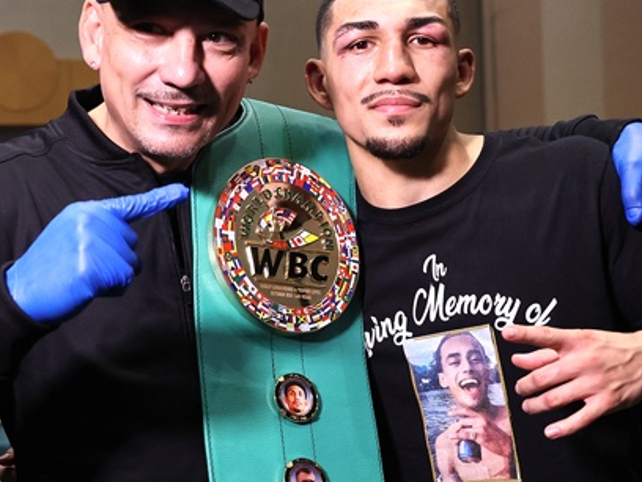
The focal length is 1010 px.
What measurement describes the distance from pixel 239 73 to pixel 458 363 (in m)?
0.54

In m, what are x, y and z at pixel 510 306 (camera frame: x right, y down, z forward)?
(0.29, 0.10, 1.55)

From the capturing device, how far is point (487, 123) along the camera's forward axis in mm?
11725

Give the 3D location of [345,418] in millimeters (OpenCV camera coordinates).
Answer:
(33, 243, 1387)

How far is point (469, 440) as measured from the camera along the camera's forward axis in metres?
1.51

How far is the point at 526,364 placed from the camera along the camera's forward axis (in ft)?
4.06

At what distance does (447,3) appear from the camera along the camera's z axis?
170 centimetres

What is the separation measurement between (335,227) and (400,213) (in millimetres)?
134

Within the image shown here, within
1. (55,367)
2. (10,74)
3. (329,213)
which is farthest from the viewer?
(10,74)

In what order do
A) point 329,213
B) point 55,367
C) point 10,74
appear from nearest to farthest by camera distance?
point 55,367
point 329,213
point 10,74

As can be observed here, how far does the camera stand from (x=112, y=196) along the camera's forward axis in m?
1.35

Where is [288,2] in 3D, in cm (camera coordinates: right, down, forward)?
(-35, -256, 1082)

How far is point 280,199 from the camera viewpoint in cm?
147

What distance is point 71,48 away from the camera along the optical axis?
32.9 ft

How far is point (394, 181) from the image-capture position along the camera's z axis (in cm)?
162

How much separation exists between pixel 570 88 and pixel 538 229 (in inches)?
365

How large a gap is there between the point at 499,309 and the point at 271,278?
37 cm

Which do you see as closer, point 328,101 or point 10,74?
point 328,101

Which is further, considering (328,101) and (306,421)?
(328,101)

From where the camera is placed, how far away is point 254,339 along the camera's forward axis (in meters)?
1.37

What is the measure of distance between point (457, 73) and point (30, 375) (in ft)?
2.85

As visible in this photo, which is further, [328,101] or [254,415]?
[328,101]

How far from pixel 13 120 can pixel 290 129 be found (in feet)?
28.7
